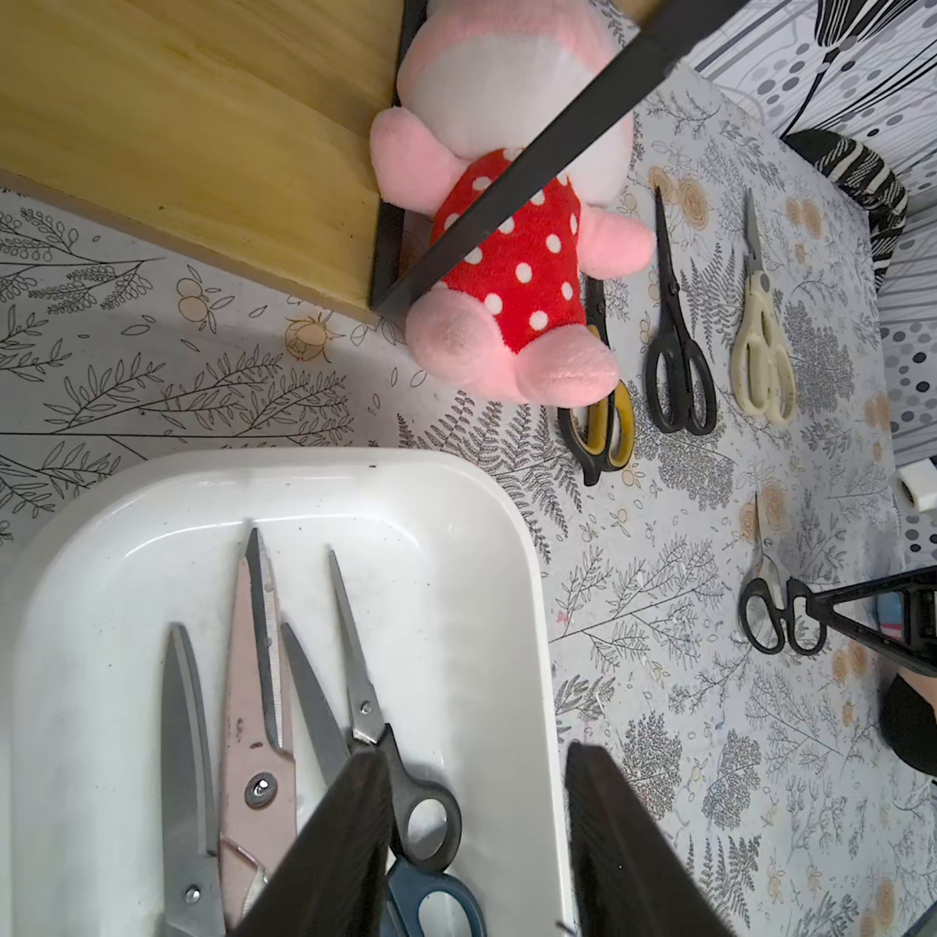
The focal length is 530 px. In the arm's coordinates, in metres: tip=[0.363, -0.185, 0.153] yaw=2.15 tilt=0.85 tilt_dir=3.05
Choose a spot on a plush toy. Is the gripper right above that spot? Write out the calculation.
Plush toy: at (500, 60)
Going straight down, the gripper lands at: (268, 658)
Offset right in the picture ≈ 0.060 m
Offset up in the picture ≈ 0.226 m
Picture right, in the arm's axes = (cos(yaw), sin(yaw)) = (cos(2.15), sin(2.15)) = (-0.547, 0.837)
Picture up, in the arm's axes = (-sin(yaw), cos(yaw)) = (-0.837, -0.547)
Move = offset right · picture right + offset up · picture up = 0.060 · (-0.547, 0.837) + 0.226 · (-0.837, -0.547) = (-0.222, -0.073) m
New position = tip + move = (0.363, -0.185) + (-0.222, -0.073) = (0.141, -0.258) m
Length of the move = √((-0.222)² + (-0.073)²) = 0.234 m
Lined up (within 0.02 m)? 0.234 ≥ 0.02, so no
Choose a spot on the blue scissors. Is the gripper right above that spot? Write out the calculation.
Blue scissors: at (417, 883)
Going straight down, the gripper lands at: (268, 658)
Offset right in the picture ≈ 0.059 m
Offset up in the picture ≈ -0.087 m
Picture right, in the arm's axes = (cos(yaw), sin(yaw)) = (cos(2.15), sin(2.15)) = (-0.547, 0.837)
Picture up, in the arm's axes = (-sin(yaw), cos(yaw)) = (-0.837, -0.547)
Move = offset right · picture right + offset up · picture up = 0.059 · (-0.547, 0.837) + (-0.087) · (-0.837, -0.547) = (0.041, 0.097) m
New position = tip + move = (0.363, -0.185) + (0.041, 0.097) = (0.404, -0.088) m
Length of the move = √(0.041² + 0.097²) = 0.105 m
Lined up (within 0.02 m)? 0.105 ≥ 0.02, so no
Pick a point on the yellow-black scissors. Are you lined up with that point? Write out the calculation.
Yellow-black scissors: at (604, 454)
Going straight down, the gripper lands at: (268, 658)
Offset right in the picture ≈ 0.187 m
Offset up in the picture ≈ 0.094 m
Picture right, in the arm's axes = (cos(yaw), sin(yaw)) = (cos(2.15), sin(2.15)) = (-0.547, 0.837)
Picture up, in the arm's axes = (-sin(yaw), cos(yaw)) = (-0.837, -0.547)
Move = offset right · picture right + offset up · picture up = 0.187 · (-0.547, 0.837) + 0.094 · (-0.837, -0.547) = (-0.181, 0.105) m
New position = tip + move = (0.363, -0.185) + (-0.181, 0.105) = (0.182, -0.080) m
Length of the move = √((-0.181)² + 0.105²) = 0.209 m
Lined up (within 0.02 m)? 0.209 ≥ 0.02, so no
